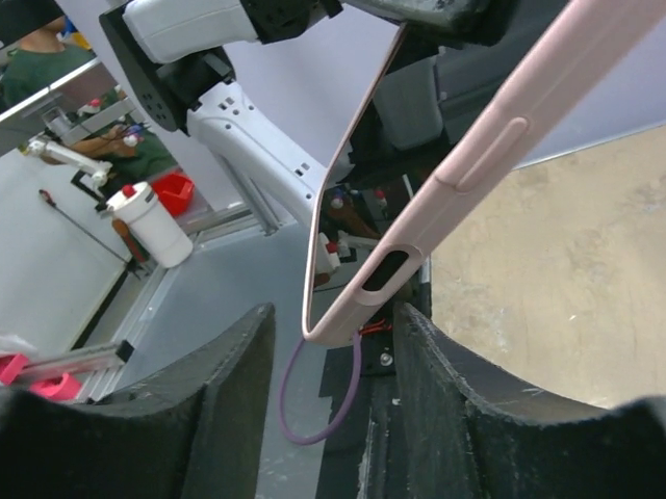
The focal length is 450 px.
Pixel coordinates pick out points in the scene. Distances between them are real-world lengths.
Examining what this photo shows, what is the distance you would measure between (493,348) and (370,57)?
436mm

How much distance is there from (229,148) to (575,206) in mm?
417

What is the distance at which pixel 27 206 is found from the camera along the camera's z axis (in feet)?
8.45

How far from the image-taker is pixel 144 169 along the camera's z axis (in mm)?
1502

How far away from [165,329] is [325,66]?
494 millimetres

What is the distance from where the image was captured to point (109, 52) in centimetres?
82.9

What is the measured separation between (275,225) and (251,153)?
388mm

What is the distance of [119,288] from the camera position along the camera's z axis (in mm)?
3098

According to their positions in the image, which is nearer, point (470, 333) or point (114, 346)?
point (470, 333)

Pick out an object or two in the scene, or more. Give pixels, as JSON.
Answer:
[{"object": "phone case", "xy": [355, 312]}]

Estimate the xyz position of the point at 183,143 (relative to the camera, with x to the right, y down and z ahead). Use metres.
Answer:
(-0.327, -0.231, 0.993)

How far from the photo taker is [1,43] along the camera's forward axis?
92.5 centimetres

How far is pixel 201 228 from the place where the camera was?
3.670 ft

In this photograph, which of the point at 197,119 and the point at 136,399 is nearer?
the point at 136,399

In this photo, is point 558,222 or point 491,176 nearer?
point 491,176

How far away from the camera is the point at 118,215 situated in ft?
2.73

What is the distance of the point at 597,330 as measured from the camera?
0.42m

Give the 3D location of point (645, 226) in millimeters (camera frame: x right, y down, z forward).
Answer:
(337, -25, 481)
